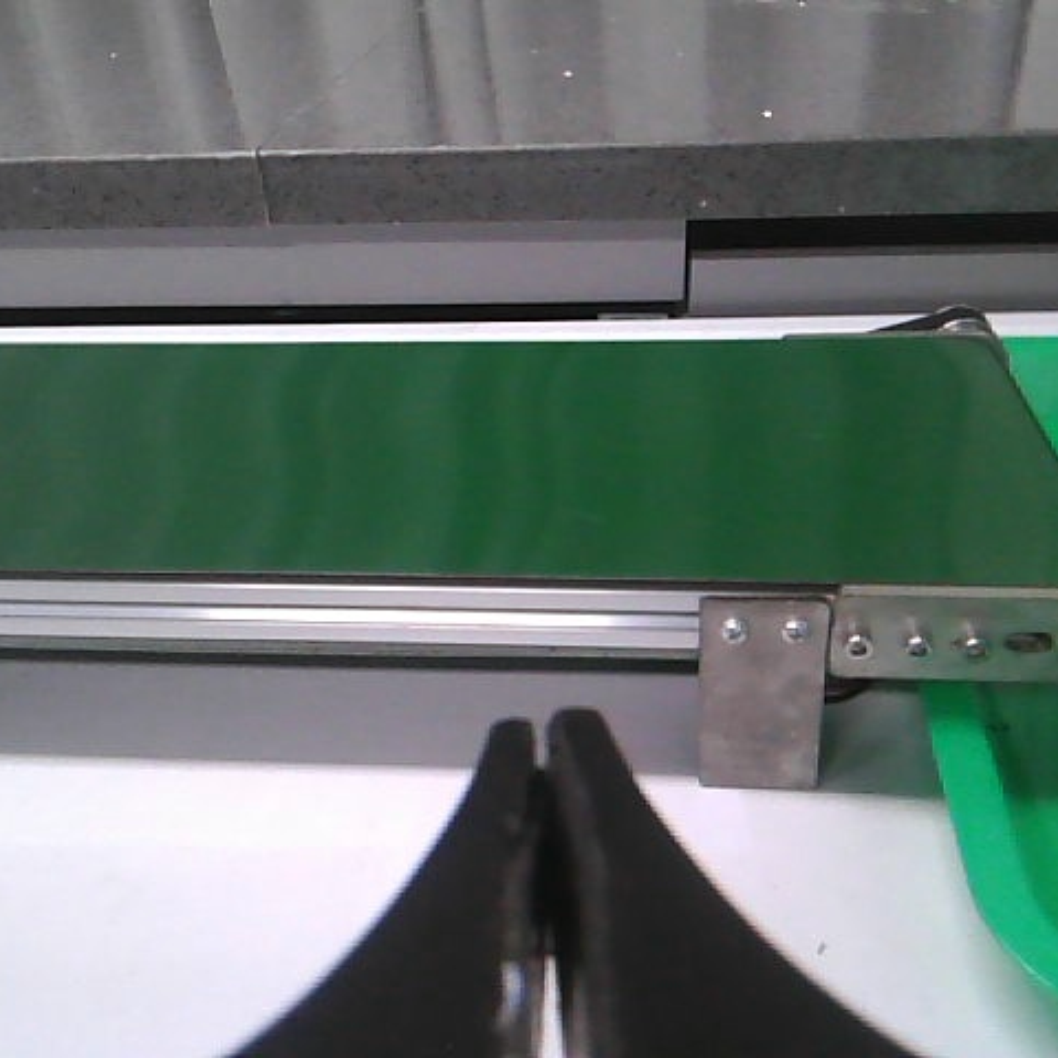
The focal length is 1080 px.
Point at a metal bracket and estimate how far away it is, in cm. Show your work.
Position in the image: (761, 644)
Edge pixels: (702, 693), (823, 693)
Apparent size = 823 - 702 = 121 px
Actual size ≈ 3.2 cm
Depth = focal length × actual size / apparent size = 1080 × 3.2 / 121 = 28.6 cm
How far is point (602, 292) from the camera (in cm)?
60.7
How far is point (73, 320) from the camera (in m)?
0.643
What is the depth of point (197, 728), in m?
0.356
